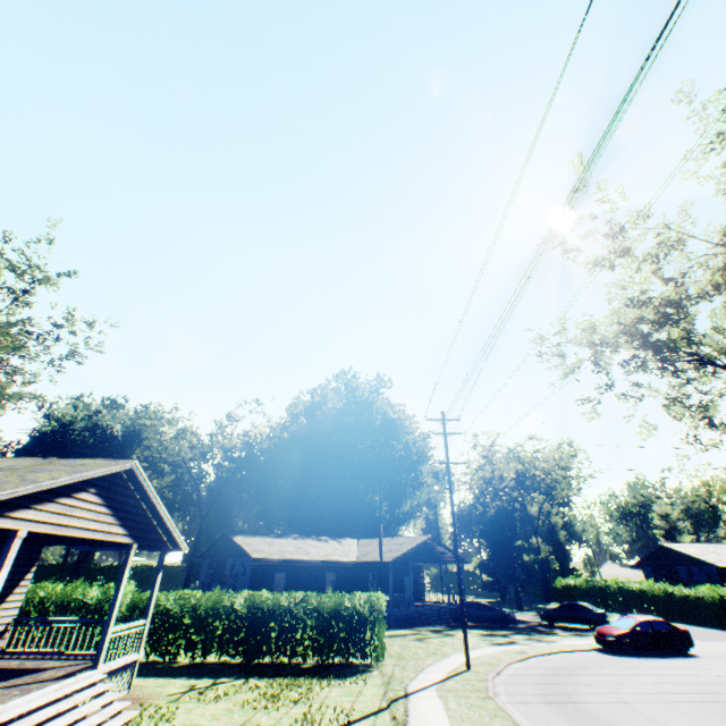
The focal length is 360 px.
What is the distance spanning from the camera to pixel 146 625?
13.5 m

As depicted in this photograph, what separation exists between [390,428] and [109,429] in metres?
43.2

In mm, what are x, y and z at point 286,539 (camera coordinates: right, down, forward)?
(-7126, 16416, 33781)

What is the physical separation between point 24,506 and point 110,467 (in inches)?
83.4

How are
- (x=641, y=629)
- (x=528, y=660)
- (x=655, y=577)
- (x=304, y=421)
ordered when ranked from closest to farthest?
(x=528, y=660) < (x=641, y=629) < (x=655, y=577) < (x=304, y=421)

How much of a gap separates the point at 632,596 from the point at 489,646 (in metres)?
30.1

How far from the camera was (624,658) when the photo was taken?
1850cm

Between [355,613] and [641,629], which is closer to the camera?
[355,613]

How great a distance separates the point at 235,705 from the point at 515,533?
181 ft

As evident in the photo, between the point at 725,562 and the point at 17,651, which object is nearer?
the point at 17,651

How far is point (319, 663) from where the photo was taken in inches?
636

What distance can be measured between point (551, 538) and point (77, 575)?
3060 inches

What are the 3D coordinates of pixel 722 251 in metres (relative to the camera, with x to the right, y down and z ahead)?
(13.36, -4.16, 13.51)

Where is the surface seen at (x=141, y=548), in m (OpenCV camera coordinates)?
(-9.28, 7.76, 15.20)

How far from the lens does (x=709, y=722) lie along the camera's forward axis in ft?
35.1

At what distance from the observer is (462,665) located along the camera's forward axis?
16281 millimetres

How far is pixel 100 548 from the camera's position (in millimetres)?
15156

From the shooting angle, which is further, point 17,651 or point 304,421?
point 304,421

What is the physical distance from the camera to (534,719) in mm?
10734

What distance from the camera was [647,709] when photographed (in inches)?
456

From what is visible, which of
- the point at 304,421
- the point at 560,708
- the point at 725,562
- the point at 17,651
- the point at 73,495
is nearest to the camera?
the point at 73,495

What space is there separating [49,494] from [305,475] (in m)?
40.3

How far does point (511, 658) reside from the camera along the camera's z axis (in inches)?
696
